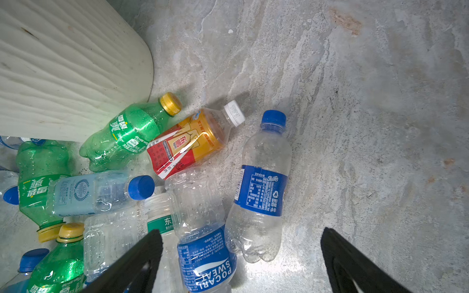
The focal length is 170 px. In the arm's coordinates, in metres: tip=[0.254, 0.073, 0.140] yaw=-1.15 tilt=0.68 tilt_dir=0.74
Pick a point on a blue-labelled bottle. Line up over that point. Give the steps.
Blue-labelled bottle: at (253, 230)
Where the gripper would land: (257, 210)
Error right in the image ~ -0.005 m
Error up in the image ~ -0.018 m
Image right, in the arm's axes = (cos(yaw), sin(yaw)) = (cos(-1.15), sin(-1.15)) = (0.408, -0.913)
Image up, in the arm's axes = (-sin(yaw), cos(yaw)) = (0.913, 0.408)
Move = error right * image right + error up * image up = -0.005 * (0.408, -0.913) + (-0.018) * (0.913, 0.408) = (-0.018, -0.003) m
Goal = tip + move = (0.254, 0.073) + (-0.018, -0.003) = (0.236, 0.070) m
Distance to move = sqrt((-0.018)**2 + (-0.003)**2) = 0.018 m
Lined up before the move (within 0.02 m)? 0.018 < 0.02, so yes
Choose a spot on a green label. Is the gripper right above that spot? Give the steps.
Green label: at (124, 133)
Where the gripper would land: (257, 210)
Error right in the image ~ -0.181 m
Error up in the image ~ 0.087 m
Image right, in the arm's axes = (cos(yaw), sin(yaw)) = (cos(-1.15), sin(-1.15)) = (0.408, -0.913)
Image up, in the arm's axes = (-sin(yaw), cos(yaw)) = (0.913, 0.408)
Move = error right * image right + error up * image up = -0.181 * (0.408, -0.913) + 0.087 * (0.913, 0.408) = (0.006, 0.201) m
Goal = tip + move = (0.254, 0.073) + (0.006, 0.201) = (0.260, 0.274) m
Distance to move = sqrt(0.006**2 + 0.201**2) = 0.201 m
Lined up (within 0.02 m)? 0.201 >= 0.02, so no
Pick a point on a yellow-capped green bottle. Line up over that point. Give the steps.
Yellow-capped green bottle: at (110, 149)
Where the gripper would land: (257, 210)
Error right in the image ~ -0.211 m
Error up in the image ~ 0.068 m
Image right, in the arm's axes = (cos(yaw), sin(yaw)) = (cos(-1.15), sin(-1.15)) = (0.408, -0.913)
Image up, in the arm's axes = (-sin(yaw), cos(yaw)) = (0.913, 0.408)
Move = error right * image right + error up * image up = -0.211 * (0.408, -0.913) + 0.068 * (0.913, 0.408) = (-0.024, 0.220) m
Goal = tip + move = (0.254, 0.073) + (-0.024, 0.220) = (0.230, 0.293) m
Distance to move = sqrt((-0.024)**2 + 0.220**2) = 0.221 m
Lined up before the move (within 0.02 m)? 0.221 >= 0.02, so no
